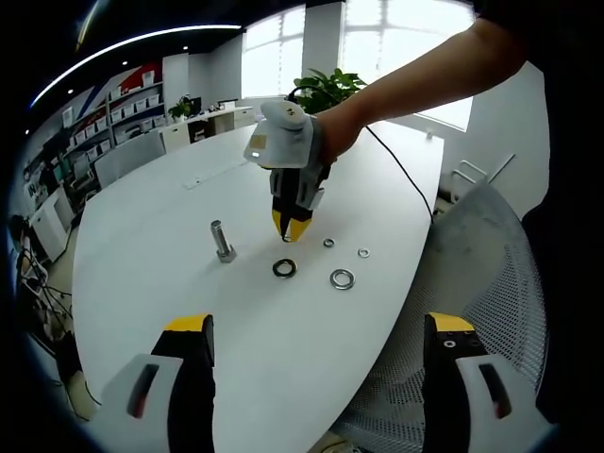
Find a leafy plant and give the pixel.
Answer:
(326, 90)

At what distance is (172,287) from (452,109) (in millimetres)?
2673

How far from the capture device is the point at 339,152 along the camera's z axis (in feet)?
0.79

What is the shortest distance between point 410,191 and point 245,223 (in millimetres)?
433

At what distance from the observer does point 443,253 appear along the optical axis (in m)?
0.30

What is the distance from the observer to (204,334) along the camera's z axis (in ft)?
0.26

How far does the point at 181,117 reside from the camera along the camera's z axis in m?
2.04

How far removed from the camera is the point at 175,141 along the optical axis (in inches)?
69.73

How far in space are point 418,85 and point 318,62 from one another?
295.9cm

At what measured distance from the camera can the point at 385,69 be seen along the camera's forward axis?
5.772 ft

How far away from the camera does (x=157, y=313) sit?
0.20m

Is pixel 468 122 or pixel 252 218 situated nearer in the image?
pixel 252 218

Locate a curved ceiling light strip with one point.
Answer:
(144, 36)

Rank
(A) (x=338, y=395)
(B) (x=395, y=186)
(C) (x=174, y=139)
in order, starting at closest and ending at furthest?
(A) (x=338, y=395), (B) (x=395, y=186), (C) (x=174, y=139)

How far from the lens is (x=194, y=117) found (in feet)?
6.94

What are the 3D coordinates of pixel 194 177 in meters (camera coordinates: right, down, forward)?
(-0.367, -0.165, 0.526)

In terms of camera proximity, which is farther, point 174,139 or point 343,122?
point 174,139

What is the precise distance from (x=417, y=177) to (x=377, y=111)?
460 millimetres

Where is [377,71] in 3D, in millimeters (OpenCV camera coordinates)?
(809, -1995, 1802)
